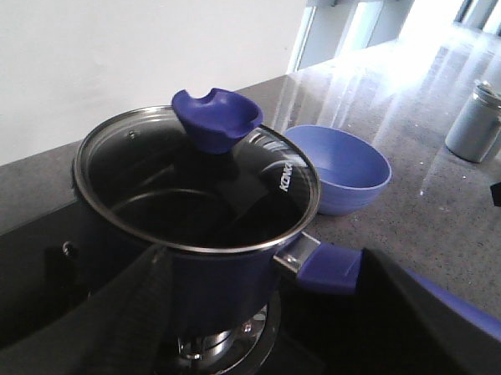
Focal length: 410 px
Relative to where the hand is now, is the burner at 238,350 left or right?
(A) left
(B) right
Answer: A
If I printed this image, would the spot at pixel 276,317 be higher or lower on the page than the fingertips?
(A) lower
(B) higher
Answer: A
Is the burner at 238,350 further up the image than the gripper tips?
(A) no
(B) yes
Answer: A
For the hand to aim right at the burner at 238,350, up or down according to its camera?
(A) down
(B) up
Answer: A
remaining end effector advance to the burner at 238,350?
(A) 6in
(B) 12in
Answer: A
